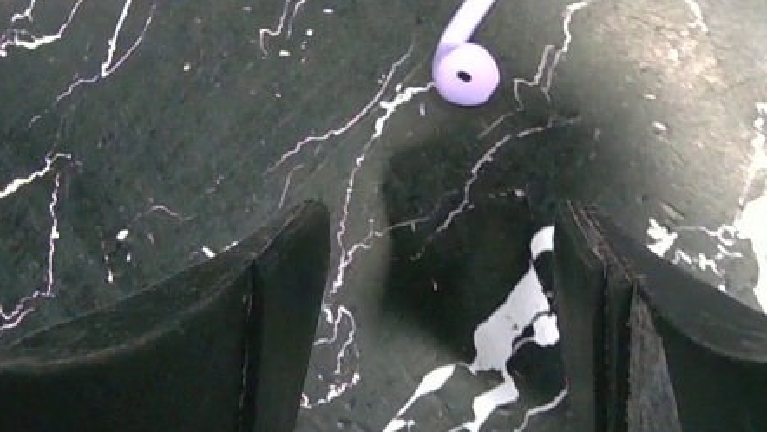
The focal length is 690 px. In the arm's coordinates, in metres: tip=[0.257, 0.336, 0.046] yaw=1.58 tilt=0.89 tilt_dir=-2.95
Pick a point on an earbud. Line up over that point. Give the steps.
Earbud: pixel (465, 72)
Where the gripper would land: (466, 198)
Gap right in the picture ≈ 0.002 m
Gap up in the picture ≈ 0.031 m
Picture right, in the arm's axes = (cos(yaw), sin(yaw)) = (cos(1.58), sin(1.58)) = (-0.009, 1.000)
Picture up, in the arm's axes = (-sin(yaw), cos(yaw)) = (-1.000, -0.009)
Move = gap right · picture right + gap up · picture up = 0.002 · (-0.009, 1.000) + 0.031 · (-1.000, -0.009) = (-0.031, 0.002) m
Target = tip + move = (0.257, 0.336) + (-0.031, 0.002) = (0.226, 0.338) m
Length of the move = √((-0.031)² + 0.002²) = 0.031 m
Lined up before the move (within 0.02 m)? 0.031 ≥ 0.02, so no
